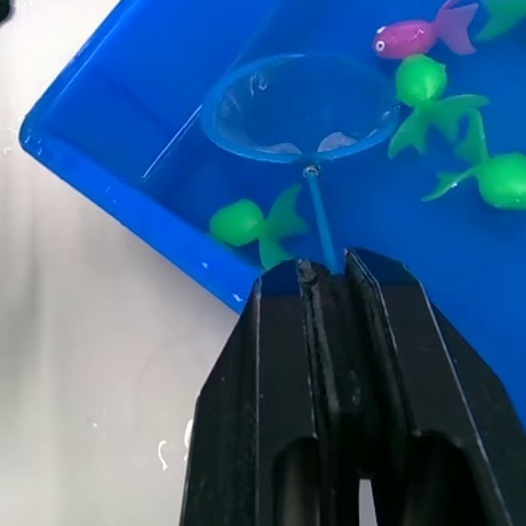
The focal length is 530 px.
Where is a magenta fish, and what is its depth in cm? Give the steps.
Location: (425, 34)
Edge pixels: (388, 58), (472, 19)
Size in the image = sqrt((472 - 388)^2 + (58 - 19)^2) = 93 px
Physical size ≈ 3.4 cm
Depth = focal length * physical size / size in the image = 530 * 3.4 / 93 = 19.4 cm
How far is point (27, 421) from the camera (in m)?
0.230
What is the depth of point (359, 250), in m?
0.088
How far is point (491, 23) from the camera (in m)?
0.192
